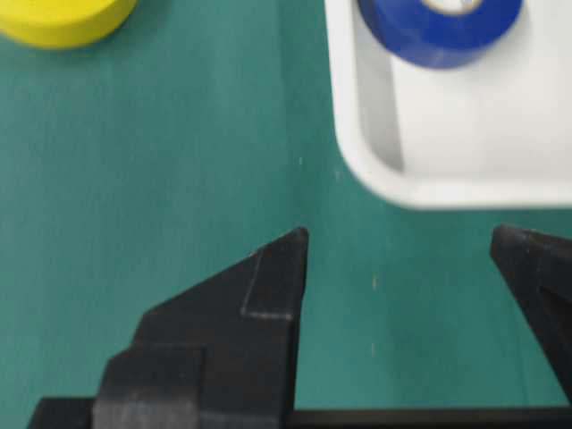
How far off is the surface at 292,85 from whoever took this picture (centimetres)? 27.2cm
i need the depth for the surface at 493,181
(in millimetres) 232mm
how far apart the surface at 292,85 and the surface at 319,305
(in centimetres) 10.3cm
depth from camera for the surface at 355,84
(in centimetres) 22.7cm
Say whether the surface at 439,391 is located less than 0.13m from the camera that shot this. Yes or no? no
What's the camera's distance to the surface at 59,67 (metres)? 0.254m
